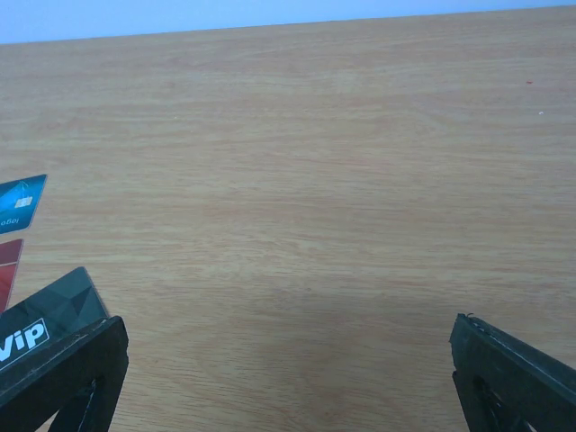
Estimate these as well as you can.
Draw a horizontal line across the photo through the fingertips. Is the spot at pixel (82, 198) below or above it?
above

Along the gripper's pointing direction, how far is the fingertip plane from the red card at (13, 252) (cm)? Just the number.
11.0

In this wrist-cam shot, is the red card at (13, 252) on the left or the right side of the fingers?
left

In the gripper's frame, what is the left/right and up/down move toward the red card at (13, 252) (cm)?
16.9 left and 4.3 down

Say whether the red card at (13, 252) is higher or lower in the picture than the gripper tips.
higher

